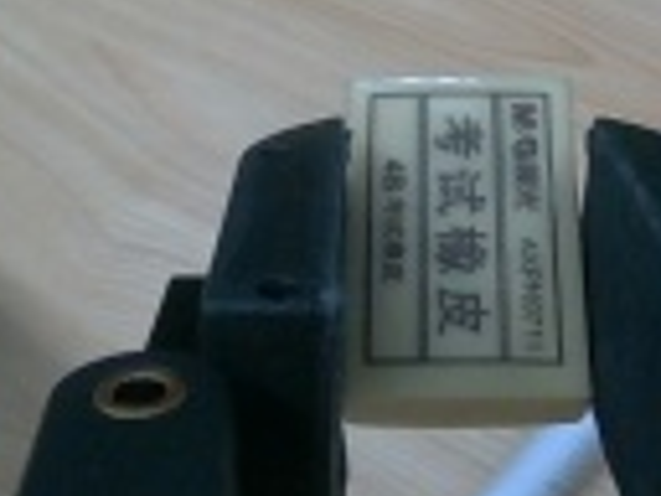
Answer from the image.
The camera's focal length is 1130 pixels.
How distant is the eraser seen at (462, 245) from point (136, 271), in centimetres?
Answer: 17.7 centimetres
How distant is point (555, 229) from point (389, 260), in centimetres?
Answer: 1.6 centimetres
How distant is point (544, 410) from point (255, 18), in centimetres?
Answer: 23.3 centimetres
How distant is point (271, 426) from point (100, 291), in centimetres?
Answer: 19.7 centimetres
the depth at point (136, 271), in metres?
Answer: 0.270 metres
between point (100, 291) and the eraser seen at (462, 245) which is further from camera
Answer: Point (100, 291)
